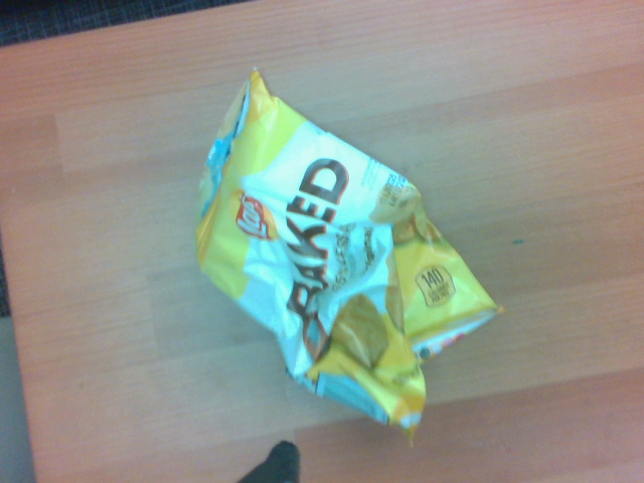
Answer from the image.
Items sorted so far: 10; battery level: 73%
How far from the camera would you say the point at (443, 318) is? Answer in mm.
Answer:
292
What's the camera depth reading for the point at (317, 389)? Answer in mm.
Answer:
268
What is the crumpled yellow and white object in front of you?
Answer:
A bag of Baked Lay's chips
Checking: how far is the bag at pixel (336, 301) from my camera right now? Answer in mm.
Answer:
253
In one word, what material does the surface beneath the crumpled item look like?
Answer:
Wood
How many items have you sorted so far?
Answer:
I have sorted 10 items so far.
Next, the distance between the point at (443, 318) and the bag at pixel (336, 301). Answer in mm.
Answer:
66
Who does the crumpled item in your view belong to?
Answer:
Can't tell from the photo
